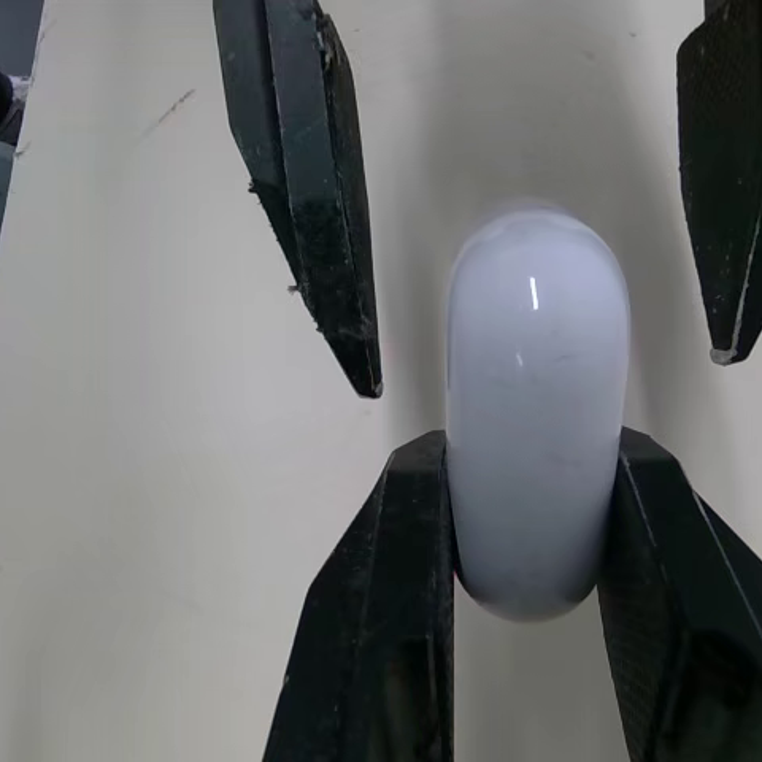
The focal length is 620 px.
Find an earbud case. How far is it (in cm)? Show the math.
Pixel: (535, 413)
Endpoints: (446, 412), (622, 416)
Span in the image = sqrt((622 - 446)^2 + (416 - 412)^2) = 176 px
True span ≈ 2.1 cm
Distance from the camera = focal length * true span / span in the image = 620 * 2.1 / 176 = 7.4 cm
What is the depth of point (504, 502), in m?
0.071
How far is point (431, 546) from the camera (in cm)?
6.5
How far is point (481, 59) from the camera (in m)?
0.198
